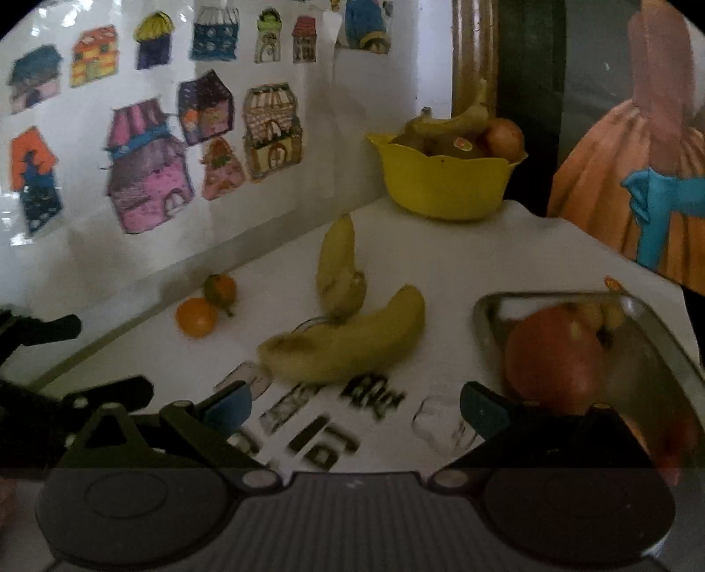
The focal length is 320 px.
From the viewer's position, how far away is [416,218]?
0.426 meters

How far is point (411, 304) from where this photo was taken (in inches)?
9.09

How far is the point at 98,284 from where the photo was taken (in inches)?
8.06

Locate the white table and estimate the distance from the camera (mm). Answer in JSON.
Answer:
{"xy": [485, 264], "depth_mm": 332}

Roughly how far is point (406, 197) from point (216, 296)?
0.275 meters

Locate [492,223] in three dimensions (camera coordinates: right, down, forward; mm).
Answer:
(193, -115, 420)

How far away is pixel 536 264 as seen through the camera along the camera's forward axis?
0.334 m

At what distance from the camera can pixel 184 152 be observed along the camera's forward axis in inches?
9.25

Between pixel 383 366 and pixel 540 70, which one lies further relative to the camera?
pixel 540 70

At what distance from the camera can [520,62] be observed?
1.597ft

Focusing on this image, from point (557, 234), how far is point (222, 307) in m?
0.444

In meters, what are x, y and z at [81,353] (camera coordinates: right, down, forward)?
(-0.249, 0.044, 0.217)

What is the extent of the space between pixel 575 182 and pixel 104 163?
792 mm

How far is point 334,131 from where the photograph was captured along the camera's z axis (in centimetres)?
37.4

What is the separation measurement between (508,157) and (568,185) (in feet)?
1.213

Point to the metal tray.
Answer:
[661, 326]

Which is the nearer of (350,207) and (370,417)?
(370,417)

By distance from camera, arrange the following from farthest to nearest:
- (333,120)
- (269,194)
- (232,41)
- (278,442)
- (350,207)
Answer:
(350,207) > (333,120) > (269,194) > (232,41) > (278,442)

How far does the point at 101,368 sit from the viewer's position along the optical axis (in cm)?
20.8
